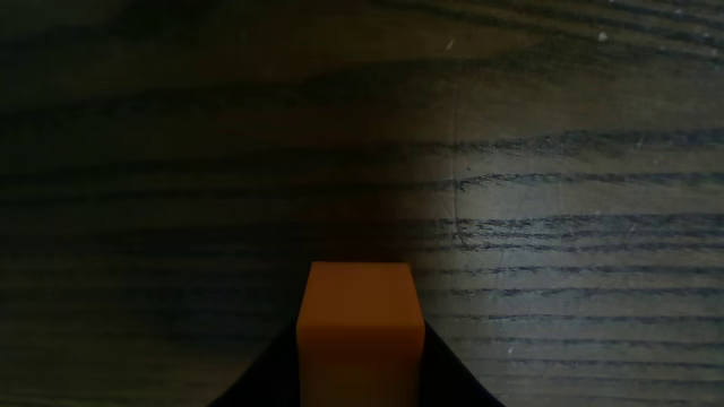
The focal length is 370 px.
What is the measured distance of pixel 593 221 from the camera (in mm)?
93

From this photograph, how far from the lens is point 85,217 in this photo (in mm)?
93

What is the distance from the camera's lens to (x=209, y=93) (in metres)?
0.08

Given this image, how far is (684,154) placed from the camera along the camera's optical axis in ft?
0.29

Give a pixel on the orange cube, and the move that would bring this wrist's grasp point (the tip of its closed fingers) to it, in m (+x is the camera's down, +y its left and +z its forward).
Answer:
(359, 322), offset (-0.012, -0.001, -0.023)

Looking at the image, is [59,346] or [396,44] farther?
[59,346]

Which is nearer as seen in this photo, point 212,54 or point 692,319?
point 212,54

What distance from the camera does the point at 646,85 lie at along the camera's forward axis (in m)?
0.08

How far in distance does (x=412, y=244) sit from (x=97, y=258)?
3.29 inches

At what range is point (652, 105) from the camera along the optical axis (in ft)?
0.28

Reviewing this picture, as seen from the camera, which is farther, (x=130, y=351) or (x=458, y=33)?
(x=130, y=351)

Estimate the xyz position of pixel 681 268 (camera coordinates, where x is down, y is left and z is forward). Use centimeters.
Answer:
(1.7, -8.8, 9.7)

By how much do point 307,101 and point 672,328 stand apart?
119mm

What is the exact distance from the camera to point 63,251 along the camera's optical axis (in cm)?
9.6

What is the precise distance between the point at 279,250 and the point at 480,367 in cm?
6.9

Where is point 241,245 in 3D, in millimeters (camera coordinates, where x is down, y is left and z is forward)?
(11, 29, 96)

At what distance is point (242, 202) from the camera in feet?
0.30
